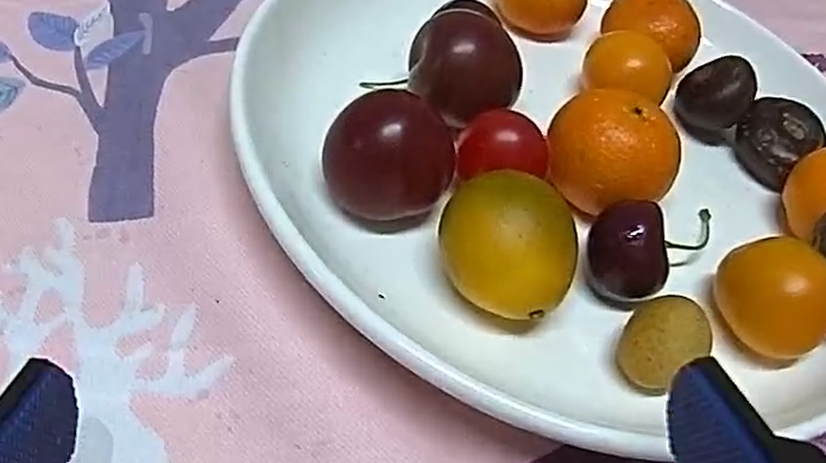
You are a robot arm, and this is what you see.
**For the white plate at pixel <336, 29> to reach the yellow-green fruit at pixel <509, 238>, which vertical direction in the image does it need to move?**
down

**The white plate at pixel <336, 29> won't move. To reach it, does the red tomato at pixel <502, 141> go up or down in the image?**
up

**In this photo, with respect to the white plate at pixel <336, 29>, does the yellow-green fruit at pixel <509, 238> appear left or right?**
right

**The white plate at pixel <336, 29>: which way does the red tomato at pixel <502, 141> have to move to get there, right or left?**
left

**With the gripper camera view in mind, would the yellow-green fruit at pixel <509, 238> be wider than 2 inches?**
no

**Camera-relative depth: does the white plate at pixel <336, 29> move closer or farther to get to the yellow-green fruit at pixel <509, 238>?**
closer

